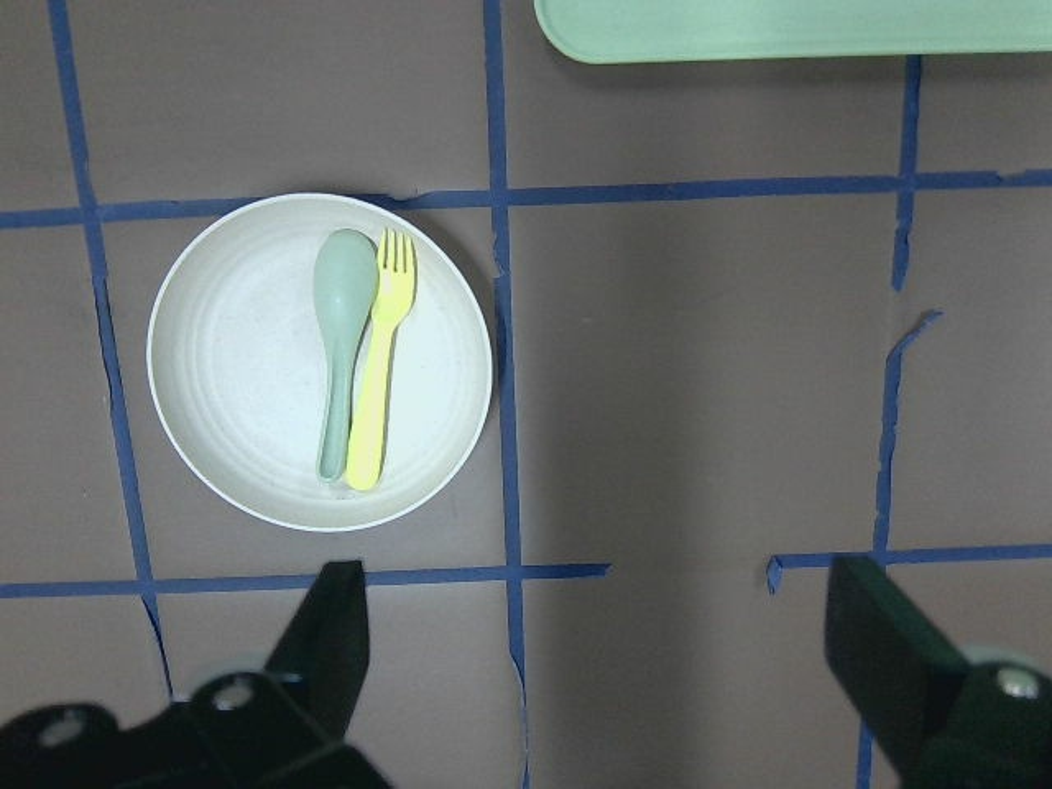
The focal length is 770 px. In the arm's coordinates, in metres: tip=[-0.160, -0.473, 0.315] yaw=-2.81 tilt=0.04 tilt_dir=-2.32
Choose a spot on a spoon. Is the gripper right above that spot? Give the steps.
Spoon: pixel (341, 346)
Spot straight below the gripper: (553, 357)
Gap right in the image ≈ -0.127 m
Gap up in the image ≈ 0.011 m
Image right, in the arm's axes = (cos(yaw), sin(yaw)) = (cos(-2.81), sin(-2.81)) = (-0.946, -0.326)
Image up, in the arm's axes = (-sin(yaw), cos(yaw)) = (0.326, -0.946)
Move = gap right × image right + gap up × image up = -0.127 × (-0.946, -0.326) + 0.011 × (0.326, -0.946) = (0.124, 0.031) m
New position = tip + move = (-0.160, -0.473) + (0.124, 0.031) = (-0.036, -0.442) m
Distance to move = √(0.124² + 0.031²) = 0.128 m
Lined up (within 0.02 m)? 0.128 ≥ 0.02, so no
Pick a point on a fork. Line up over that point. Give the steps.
Fork: pixel (380, 370)
Spot straight below the gripper: (553, 357)
Gap right in the image ≈ -0.104 m
Gap up in the image ≈ -0.003 m
Image right, in the arm's axes = (cos(yaw), sin(yaw)) = (cos(-2.81), sin(-2.81)) = (-0.946, -0.326)
Image up, in the arm's axes = (-sin(yaw), cos(yaw)) = (0.326, -0.946)
Move = gap right × image right + gap up × image up = -0.104 × (-0.946, -0.326) + (-0.003) × (0.326, -0.946) = (0.097, 0.037) m
New position = tip + move = (-0.160, -0.473) + (0.097, 0.037) = (-0.063, -0.436) m
Distance to move = √(0.097² + 0.037²) = 0.104 m
Lined up already (within 0.02 m)? 0.104 ≥ 0.02, so no
